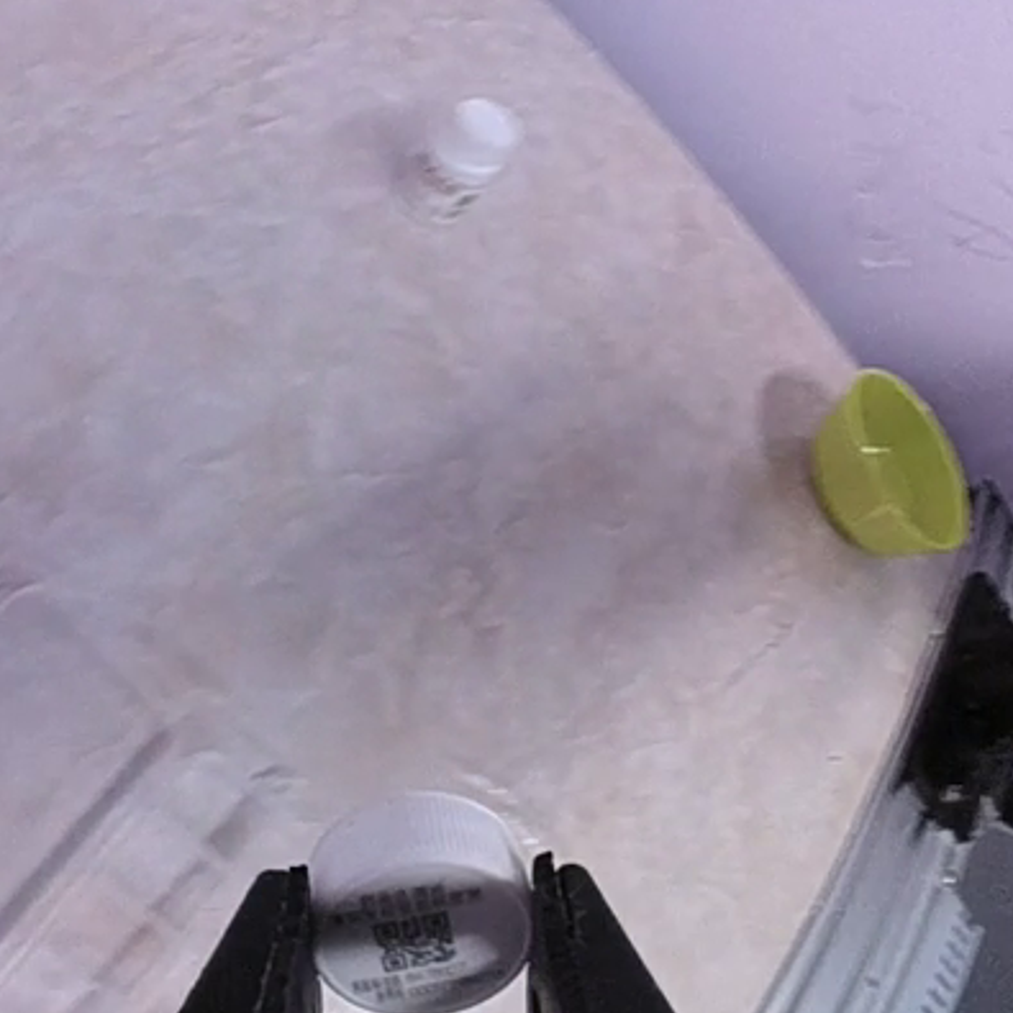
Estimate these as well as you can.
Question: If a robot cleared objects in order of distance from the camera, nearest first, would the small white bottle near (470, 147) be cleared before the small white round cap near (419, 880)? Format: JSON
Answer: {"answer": "no"}

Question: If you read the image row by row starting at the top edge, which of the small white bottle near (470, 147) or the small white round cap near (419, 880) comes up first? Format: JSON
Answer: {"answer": "the small white bottle"}

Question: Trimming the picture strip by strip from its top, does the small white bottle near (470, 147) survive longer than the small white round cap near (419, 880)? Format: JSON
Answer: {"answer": "no"}

